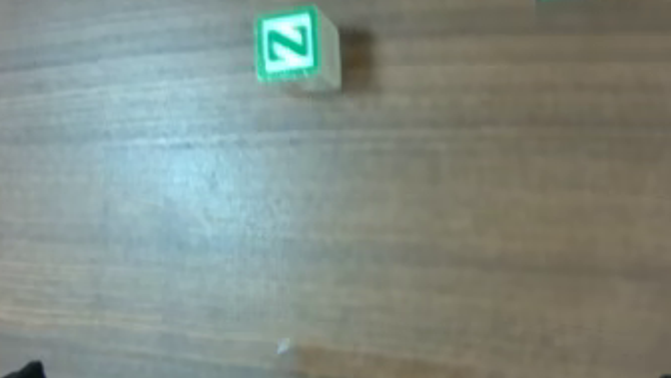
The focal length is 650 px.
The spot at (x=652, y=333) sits 26 centimetres from the camera.
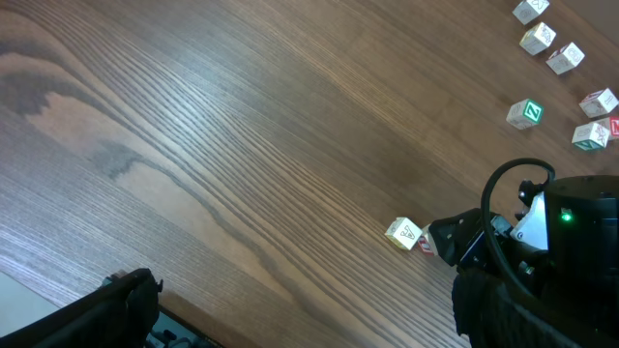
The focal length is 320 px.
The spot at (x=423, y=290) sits 42 centimetres from the camera.
